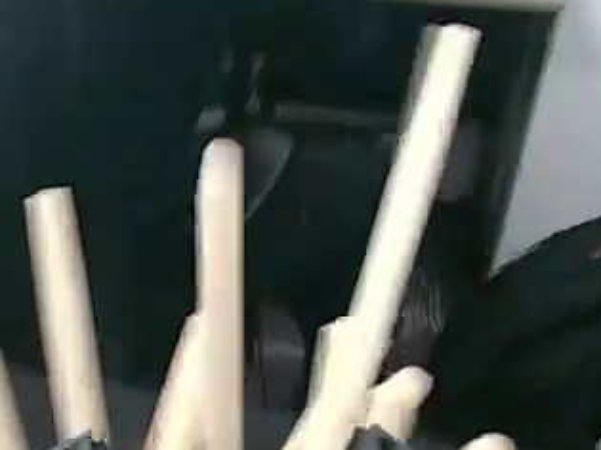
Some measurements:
nearer item, pixel (479, 58) vs pixel (565, 319) ... pixel (565, 319)
pixel (558, 82) / pixel (573, 100) distance ... 0.04m
pixel (580, 361) depth estimate ... 1.21m
lens-to-pixel (573, 100) distance ... 1.55m
pixel (46, 124) vs pixel (516, 147) closest ... pixel (46, 124)
pixel (558, 82) depth estimate ... 1.56m
pixel (46, 124) / pixel (580, 361) distance ... 0.86m
